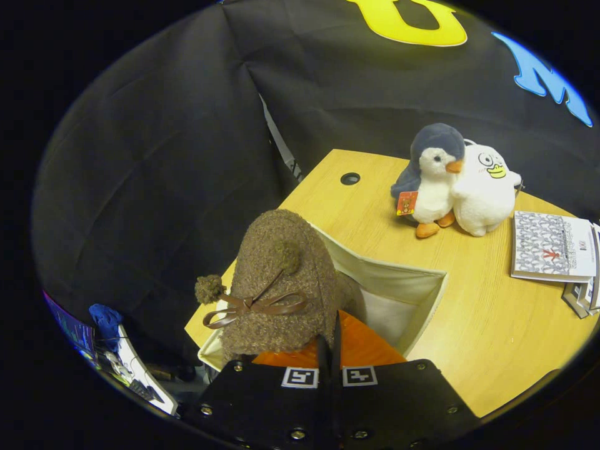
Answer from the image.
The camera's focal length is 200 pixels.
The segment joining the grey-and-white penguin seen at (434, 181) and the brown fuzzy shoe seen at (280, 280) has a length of 31.1 cm.
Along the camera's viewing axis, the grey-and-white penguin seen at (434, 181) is 28.5 cm out.
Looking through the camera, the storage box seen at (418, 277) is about 18.2 cm away.
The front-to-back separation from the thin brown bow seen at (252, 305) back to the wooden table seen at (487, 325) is 8.0 cm.
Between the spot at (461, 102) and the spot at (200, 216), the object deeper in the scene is the spot at (200, 216).
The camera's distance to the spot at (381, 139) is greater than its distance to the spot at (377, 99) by 11.3 cm.
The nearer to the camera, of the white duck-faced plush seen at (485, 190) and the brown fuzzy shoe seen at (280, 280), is the brown fuzzy shoe.
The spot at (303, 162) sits 97.3 cm from the camera.
